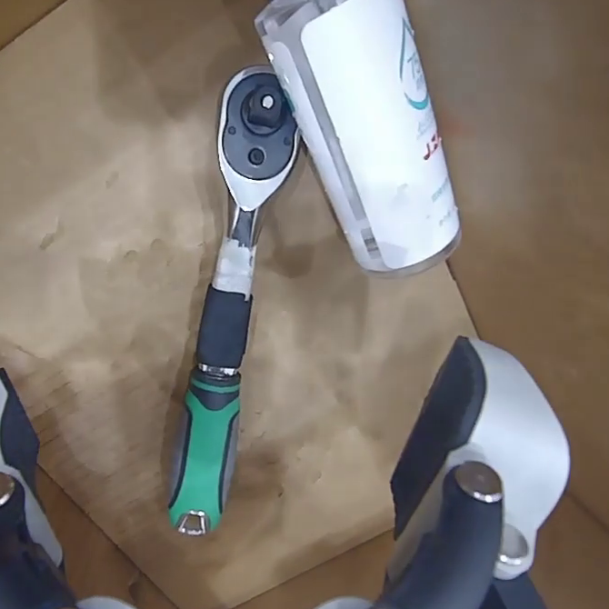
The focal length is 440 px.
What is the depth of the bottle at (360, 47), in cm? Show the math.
Real size ≈ 3.8 cm
Opposite edges: (275, 72), (413, 32)
Size in pixels = √((413 − 275)² + (72 − 32)²) = 144 px
Depth = focal length × real size ÷ size in pixels = 440 × 3.8 ÷ 144 = 11.6 cm
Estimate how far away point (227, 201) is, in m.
0.18
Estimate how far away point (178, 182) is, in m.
0.18
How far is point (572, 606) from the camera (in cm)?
17.3
